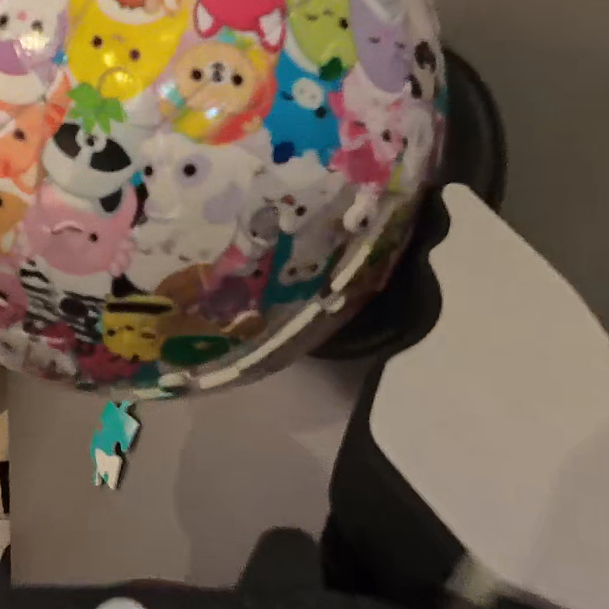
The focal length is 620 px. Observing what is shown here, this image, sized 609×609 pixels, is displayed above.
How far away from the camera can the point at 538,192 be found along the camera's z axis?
0.150 meters

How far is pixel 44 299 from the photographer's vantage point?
0.096m

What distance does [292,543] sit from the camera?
0.065 meters

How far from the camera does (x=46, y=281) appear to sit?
93 millimetres

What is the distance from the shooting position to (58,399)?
303mm

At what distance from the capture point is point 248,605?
0.056 metres

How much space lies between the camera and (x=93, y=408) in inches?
10.79

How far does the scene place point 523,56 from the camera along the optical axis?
0.157 meters
